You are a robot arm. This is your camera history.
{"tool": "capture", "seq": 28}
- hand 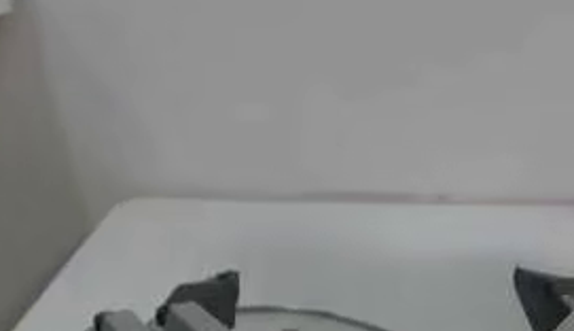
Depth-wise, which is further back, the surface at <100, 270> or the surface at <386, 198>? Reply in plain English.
The more distant is the surface at <386, 198>.
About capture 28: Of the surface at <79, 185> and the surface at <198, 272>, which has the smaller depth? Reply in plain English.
The surface at <198, 272>, it seems.
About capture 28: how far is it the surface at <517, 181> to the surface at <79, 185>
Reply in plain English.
That's roughly 0.462 m.
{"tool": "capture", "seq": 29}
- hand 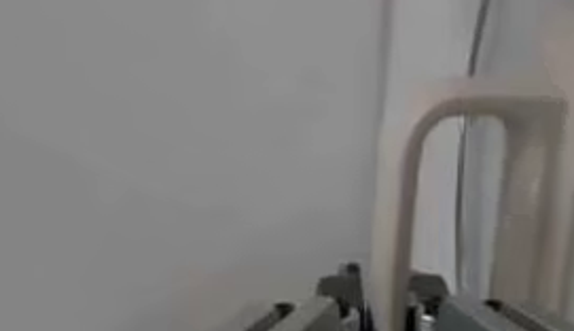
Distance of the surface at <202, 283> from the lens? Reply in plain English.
The surface at <202, 283> sits about 0.591 m away.
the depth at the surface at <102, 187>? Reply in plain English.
About 0.561 m from the camera.
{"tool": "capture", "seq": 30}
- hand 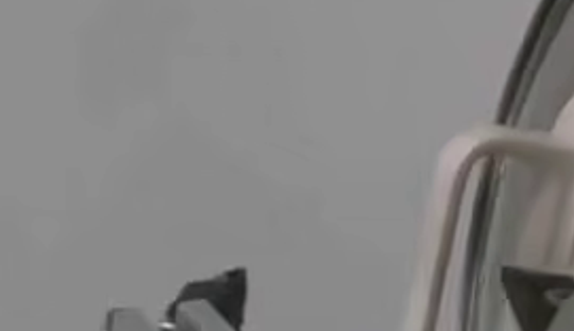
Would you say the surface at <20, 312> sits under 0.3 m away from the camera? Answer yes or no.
No.
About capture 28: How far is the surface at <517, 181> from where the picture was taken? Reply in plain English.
The depth is 0.700 m.
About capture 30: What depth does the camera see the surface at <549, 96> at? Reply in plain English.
0.326 m from the camera.
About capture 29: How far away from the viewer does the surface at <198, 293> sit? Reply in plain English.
Roughly 0.594 m from the viewpoint.
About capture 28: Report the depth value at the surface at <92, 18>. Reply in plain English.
The surface at <92, 18> sits about 0.699 m away.
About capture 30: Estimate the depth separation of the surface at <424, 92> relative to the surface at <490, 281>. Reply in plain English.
About 0.218 m.
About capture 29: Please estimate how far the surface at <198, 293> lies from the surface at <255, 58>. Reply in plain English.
~0.204 m
